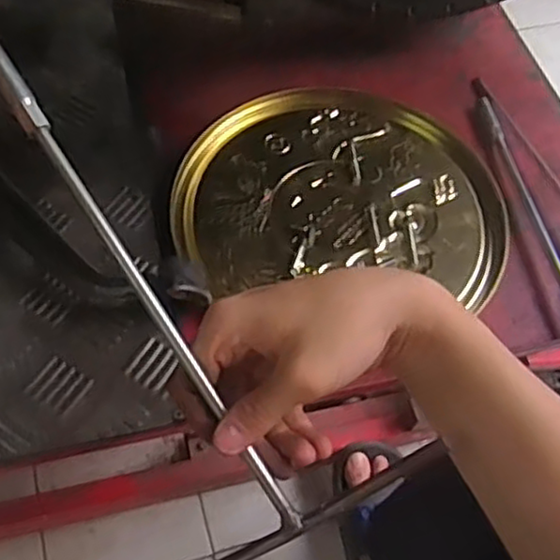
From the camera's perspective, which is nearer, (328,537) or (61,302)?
(61,302)

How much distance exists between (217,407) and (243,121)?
0.323 m

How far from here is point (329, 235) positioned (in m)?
0.541

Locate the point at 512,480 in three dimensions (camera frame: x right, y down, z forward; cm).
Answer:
(11.3, 9.7, 33.9)

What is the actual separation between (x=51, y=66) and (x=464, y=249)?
39.8 centimetres

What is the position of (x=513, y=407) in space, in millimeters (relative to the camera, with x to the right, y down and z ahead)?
(113, 62, 336)

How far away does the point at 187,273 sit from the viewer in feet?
1.575

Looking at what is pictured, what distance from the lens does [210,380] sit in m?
0.344

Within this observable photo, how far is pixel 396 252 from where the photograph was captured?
536 millimetres

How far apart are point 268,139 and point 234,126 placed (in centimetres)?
3.3

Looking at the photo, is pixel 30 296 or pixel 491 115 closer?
pixel 30 296

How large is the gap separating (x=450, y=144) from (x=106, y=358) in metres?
0.333

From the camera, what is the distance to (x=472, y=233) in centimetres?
55.0

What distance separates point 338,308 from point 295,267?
0.198 meters

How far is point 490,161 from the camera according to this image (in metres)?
0.597

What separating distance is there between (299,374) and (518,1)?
50.36 inches

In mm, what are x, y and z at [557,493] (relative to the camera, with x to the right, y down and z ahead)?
(132, 102, 332)

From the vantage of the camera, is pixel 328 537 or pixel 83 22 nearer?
pixel 83 22

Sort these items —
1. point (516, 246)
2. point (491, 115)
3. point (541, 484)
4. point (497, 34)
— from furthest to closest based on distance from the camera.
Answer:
point (497, 34) → point (491, 115) → point (516, 246) → point (541, 484)

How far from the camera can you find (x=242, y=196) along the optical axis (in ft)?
1.830

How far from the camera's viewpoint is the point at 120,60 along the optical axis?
0.639 metres

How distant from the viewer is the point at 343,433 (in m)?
0.859

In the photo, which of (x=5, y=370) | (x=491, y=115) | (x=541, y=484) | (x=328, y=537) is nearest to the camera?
(x=541, y=484)
